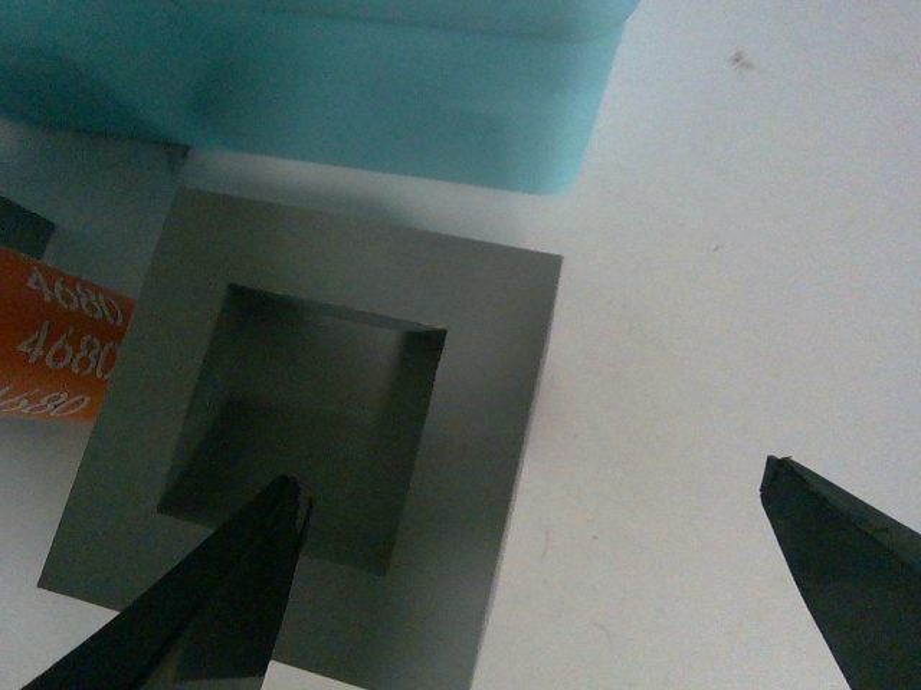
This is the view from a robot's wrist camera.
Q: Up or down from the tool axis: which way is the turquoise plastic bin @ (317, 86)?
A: up
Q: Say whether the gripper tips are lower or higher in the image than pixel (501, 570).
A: higher
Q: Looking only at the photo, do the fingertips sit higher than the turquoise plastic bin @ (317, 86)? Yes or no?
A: no
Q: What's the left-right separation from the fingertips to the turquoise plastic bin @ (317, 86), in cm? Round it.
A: 5 cm left
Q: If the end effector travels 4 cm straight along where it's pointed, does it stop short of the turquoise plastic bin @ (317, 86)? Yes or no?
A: yes
